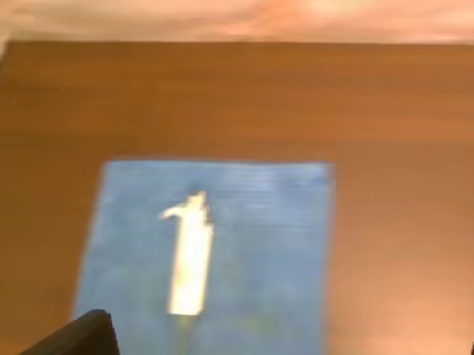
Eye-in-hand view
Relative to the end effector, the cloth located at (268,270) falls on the left.
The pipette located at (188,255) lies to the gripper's left.
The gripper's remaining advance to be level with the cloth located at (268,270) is 34cm.
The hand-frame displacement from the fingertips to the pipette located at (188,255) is 14cm to the left, 25cm down and 35cm forward.
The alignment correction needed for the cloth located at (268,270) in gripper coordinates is 4cm to the left and 25cm down.
